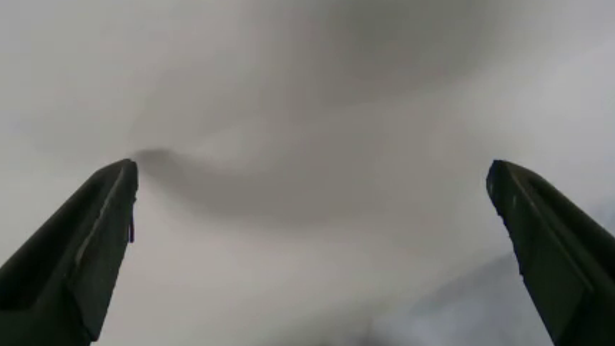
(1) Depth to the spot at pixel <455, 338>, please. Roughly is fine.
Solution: Looks like 66 centimeters.
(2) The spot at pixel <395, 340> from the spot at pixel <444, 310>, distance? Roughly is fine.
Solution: About 8 centimeters, straight-line.
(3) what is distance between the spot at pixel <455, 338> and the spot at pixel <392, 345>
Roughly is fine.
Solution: Around 9 centimeters, point to point.
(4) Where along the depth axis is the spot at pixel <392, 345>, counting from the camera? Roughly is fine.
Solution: Approximately 69 centimeters.
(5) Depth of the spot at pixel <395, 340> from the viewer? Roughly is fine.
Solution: Its depth is about 69 centimeters.
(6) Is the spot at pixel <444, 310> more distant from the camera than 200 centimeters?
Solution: no
